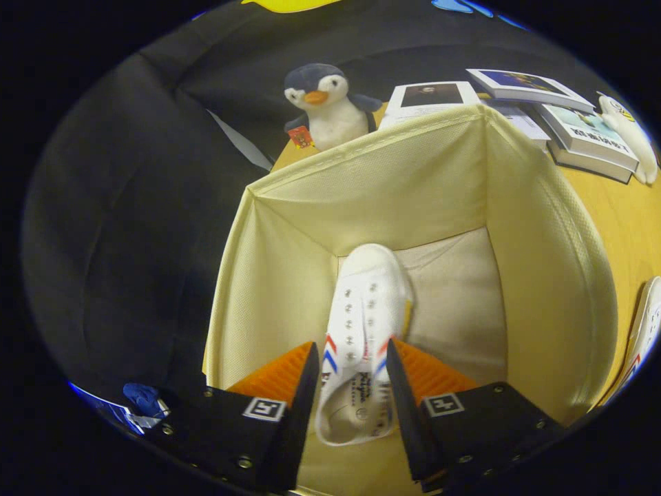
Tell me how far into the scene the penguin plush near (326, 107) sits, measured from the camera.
around 0.298 meters
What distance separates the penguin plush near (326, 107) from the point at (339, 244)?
around 0.261 meters
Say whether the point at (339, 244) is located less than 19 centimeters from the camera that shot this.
no
